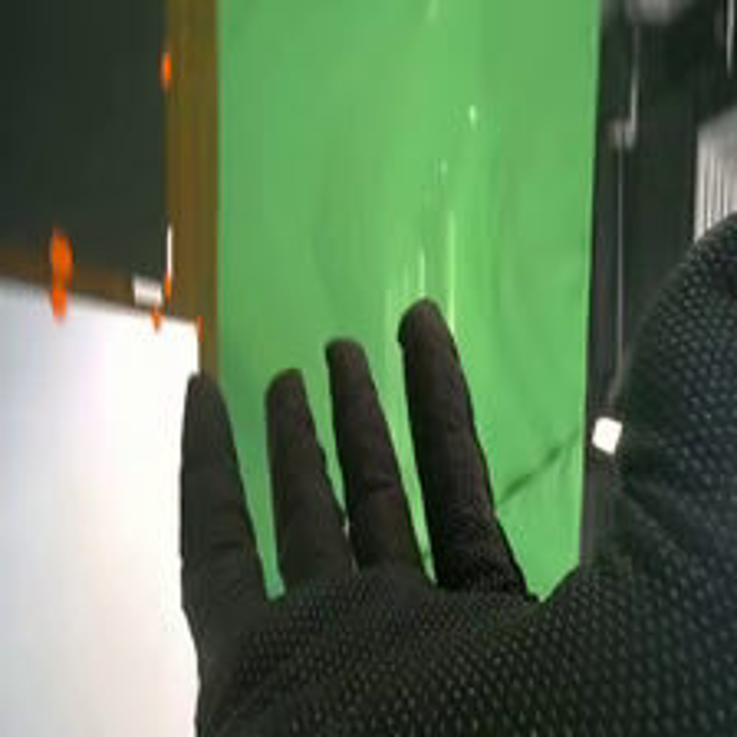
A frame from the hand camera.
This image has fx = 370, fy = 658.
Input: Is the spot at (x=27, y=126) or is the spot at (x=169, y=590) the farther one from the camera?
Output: The spot at (x=169, y=590).
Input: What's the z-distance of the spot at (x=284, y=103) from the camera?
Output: 1.2 meters.
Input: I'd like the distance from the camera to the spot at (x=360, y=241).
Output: 1.3 meters.
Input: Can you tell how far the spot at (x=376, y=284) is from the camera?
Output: 1.3 meters.
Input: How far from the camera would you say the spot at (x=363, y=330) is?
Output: 1.3 meters.
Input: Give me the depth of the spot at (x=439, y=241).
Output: 1.3 meters.
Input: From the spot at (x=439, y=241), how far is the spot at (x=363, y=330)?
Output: 0.3 meters.
